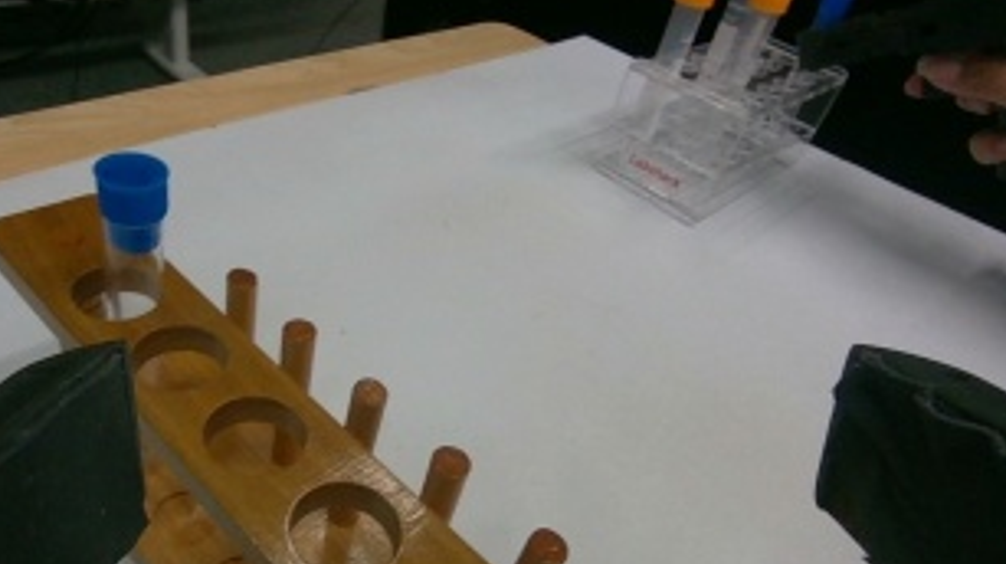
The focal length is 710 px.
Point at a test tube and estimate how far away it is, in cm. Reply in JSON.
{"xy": [129, 172], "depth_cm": 16.1}
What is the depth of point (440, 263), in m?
0.36
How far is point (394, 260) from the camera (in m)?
0.36
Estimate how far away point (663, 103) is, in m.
0.43
